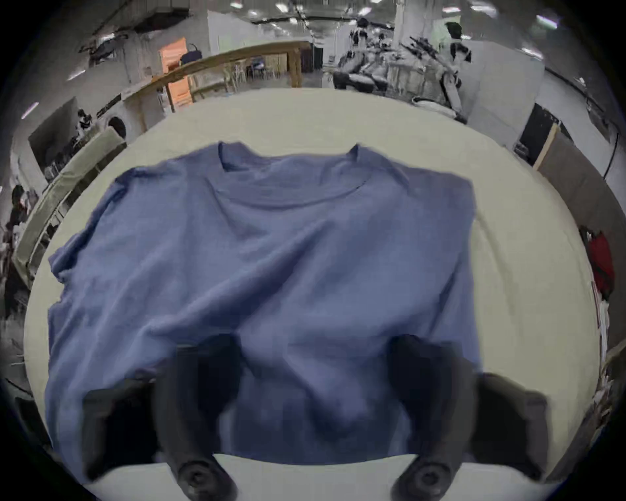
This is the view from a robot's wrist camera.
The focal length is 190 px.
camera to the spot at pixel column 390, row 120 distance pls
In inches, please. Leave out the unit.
13.2
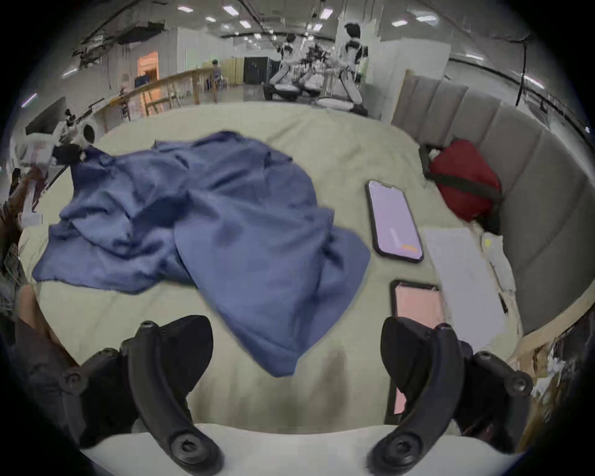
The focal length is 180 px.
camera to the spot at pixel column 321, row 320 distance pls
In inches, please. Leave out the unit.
5.7
